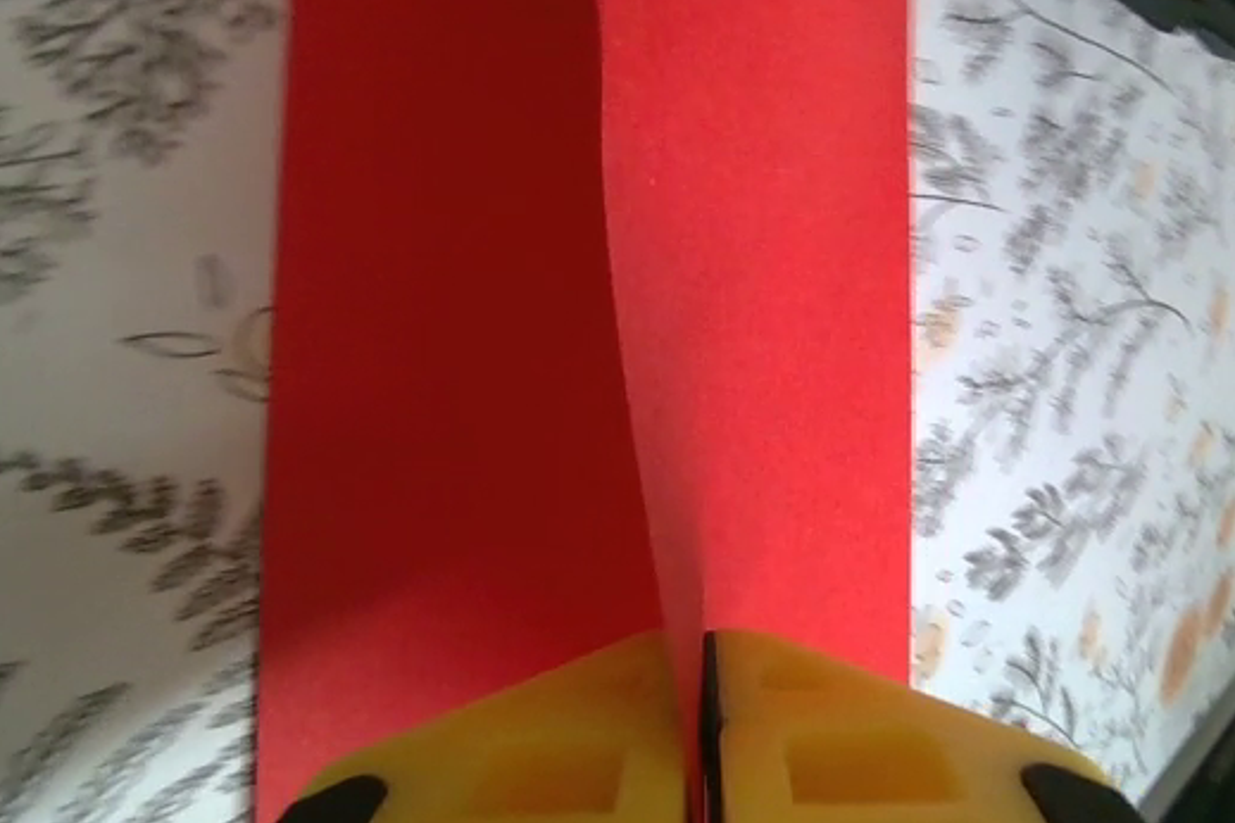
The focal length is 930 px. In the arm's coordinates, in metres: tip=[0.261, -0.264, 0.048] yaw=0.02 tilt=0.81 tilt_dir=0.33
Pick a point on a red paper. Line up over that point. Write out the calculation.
Red paper: at (465, 531)
Going straight down, the gripper lands at: (525, 567)
Offset right in the picture ≈ -0.007 m
Offset up in the picture ≈ 0.006 m
Picture right, in the arm's axes = (cos(yaw), sin(yaw)) = (cos(0.02), sin(0.02)) = (1.000, 0.020)
Picture up, in the arm's axes = (-sin(yaw), cos(yaw)) = (-0.020, 1.000)
Move = offset right × picture right + offset up × picture up = -0.007 × (1.000, 0.020) + 0.006 × (-0.020, 1.000) = (-0.007, 0.006) m
Goal = tip + move = (0.261, -0.264) + (-0.007, 0.006) = (0.254, -0.258) m
Length of the move = √((-0.007)² + 0.006²) = 0.009 m
Lined up already (within 0.02 m)? 0.009 < 0.02, so yes
